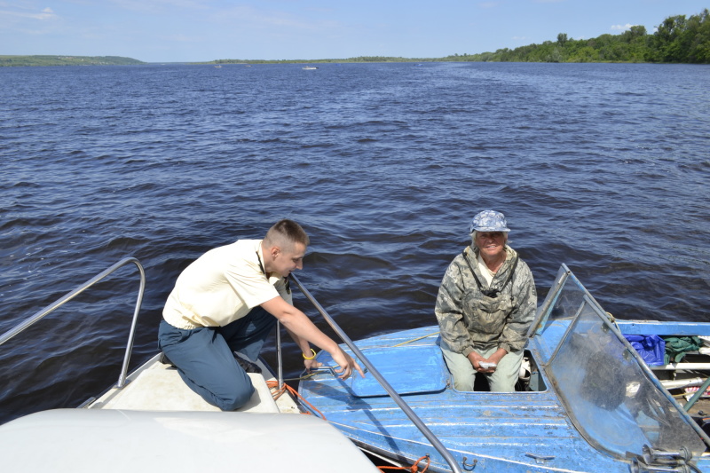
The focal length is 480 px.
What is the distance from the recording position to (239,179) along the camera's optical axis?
15688mm

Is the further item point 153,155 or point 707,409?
point 153,155

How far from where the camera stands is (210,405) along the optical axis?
13.4ft

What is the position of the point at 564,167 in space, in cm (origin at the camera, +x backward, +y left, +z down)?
(-1691, -737, -244)

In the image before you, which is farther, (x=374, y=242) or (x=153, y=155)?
(x=153, y=155)

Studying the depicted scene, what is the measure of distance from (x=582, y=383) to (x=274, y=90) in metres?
50.8

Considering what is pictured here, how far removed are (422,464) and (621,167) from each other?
53.2ft

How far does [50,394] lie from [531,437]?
590 cm

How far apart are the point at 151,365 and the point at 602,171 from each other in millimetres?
15905

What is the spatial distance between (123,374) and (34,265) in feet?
22.8

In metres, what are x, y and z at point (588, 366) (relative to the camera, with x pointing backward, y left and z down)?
(-4.05, -1.97, 1.10)

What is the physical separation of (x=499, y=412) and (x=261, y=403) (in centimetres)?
205

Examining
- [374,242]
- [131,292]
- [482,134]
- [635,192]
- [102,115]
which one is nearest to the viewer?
[131,292]

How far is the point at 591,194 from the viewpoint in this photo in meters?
14.0

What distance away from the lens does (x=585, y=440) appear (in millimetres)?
3783

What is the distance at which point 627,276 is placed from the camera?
30.6 ft

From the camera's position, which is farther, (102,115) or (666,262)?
(102,115)

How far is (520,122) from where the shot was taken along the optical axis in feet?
86.1

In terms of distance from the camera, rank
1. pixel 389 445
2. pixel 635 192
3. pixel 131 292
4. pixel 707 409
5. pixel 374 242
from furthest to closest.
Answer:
pixel 635 192
pixel 374 242
pixel 131 292
pixel 707 409
pixel 389 445

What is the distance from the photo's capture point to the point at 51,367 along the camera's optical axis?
6.70m

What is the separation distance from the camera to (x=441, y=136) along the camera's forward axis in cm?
2277

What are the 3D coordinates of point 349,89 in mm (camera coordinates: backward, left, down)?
(-50594, 609, -15544)

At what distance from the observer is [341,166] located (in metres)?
17.4
